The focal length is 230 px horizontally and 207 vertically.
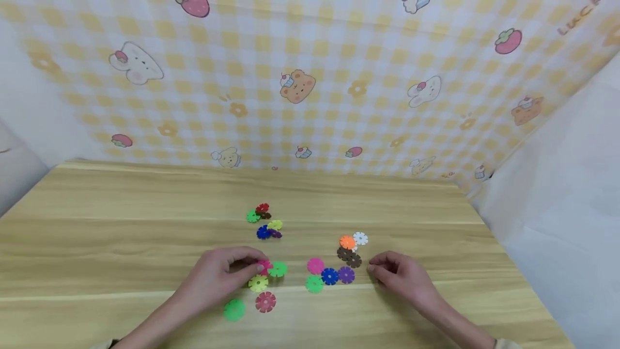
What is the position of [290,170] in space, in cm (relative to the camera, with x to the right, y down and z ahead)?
(-5.9, -1.1, 59.0)

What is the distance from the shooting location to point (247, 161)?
1.820ft

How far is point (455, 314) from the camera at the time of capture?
0.309 m

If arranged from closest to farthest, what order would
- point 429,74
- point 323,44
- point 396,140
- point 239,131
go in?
point 323,44 < point 429,74 < point 239,131 < point 396,140

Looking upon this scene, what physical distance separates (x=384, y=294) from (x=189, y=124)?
0.511 m

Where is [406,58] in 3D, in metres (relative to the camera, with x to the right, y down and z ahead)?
(0.163, -0.225, 0.396)

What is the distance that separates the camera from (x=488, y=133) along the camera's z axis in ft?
1.790

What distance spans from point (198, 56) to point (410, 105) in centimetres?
39.7

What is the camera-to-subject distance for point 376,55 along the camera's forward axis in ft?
1.285

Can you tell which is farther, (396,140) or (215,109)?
(396,140)

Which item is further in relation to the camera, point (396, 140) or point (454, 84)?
point (396, 140)

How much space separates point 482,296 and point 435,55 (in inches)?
19.57

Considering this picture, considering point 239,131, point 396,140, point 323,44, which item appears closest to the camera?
point 323,44

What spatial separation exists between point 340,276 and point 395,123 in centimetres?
36.6

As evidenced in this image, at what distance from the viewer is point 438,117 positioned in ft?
1.642

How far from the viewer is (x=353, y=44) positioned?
376mm

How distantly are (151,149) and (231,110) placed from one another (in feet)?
0.713

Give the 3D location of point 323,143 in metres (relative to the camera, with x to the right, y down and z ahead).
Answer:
(0.025, -0.082, 0.538)

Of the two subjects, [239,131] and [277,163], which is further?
[277,163]

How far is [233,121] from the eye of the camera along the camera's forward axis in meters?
0.458

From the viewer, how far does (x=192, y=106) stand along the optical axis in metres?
0.428

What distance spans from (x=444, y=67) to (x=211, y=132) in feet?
1.552

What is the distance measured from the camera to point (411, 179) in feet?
2.137
